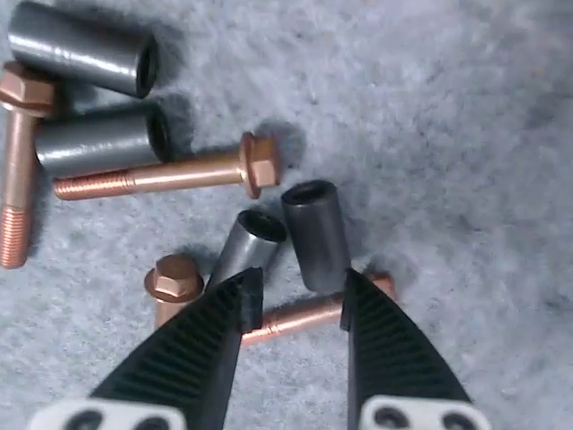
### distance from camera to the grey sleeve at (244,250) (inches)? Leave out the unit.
5.3

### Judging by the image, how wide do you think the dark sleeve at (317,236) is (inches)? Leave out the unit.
0.7

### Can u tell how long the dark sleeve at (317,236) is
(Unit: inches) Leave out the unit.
1.6

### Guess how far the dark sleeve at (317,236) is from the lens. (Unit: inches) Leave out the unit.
5.2

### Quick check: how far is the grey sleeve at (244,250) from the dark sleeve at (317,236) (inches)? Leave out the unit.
1.0

